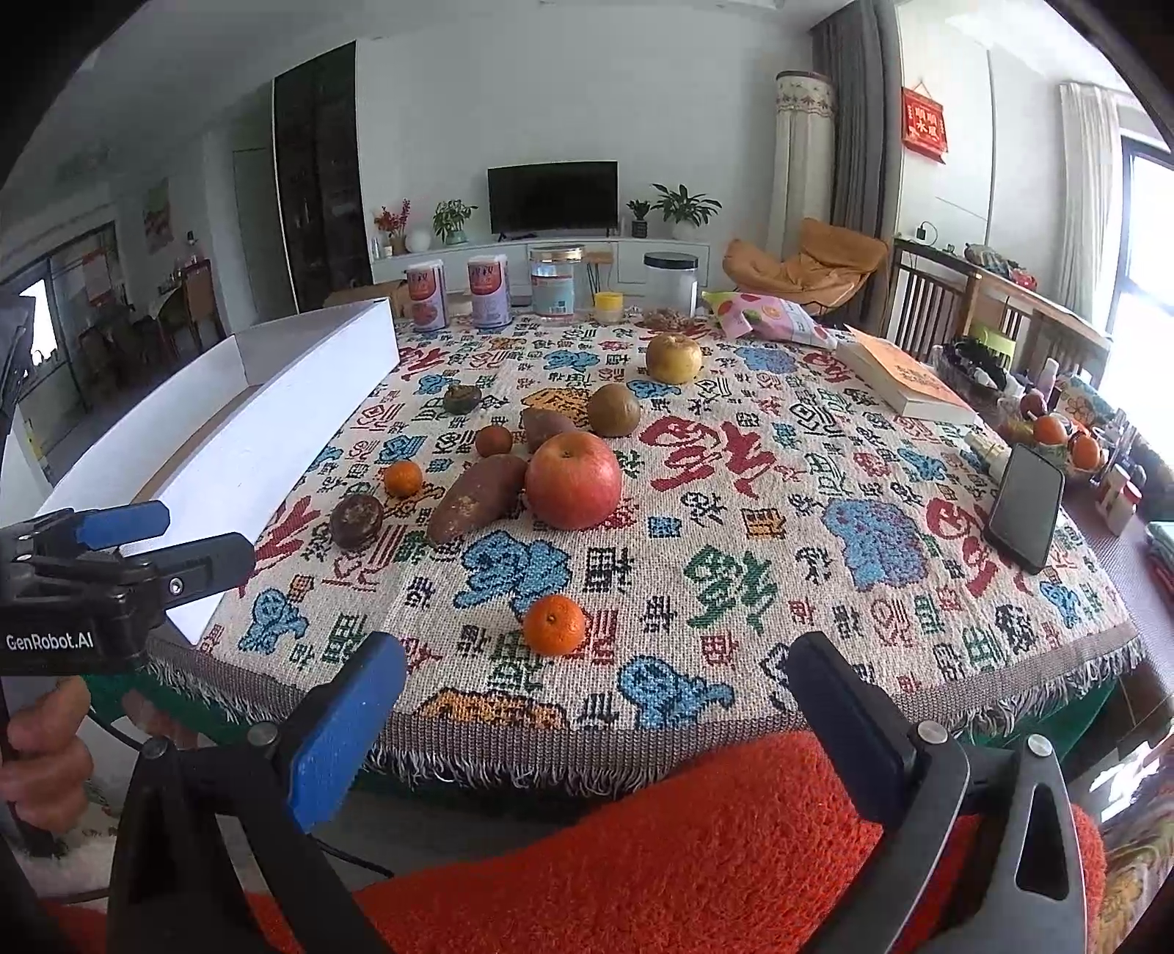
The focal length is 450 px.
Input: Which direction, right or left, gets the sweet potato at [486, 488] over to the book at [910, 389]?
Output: right
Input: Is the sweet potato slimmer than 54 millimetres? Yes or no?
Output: yes
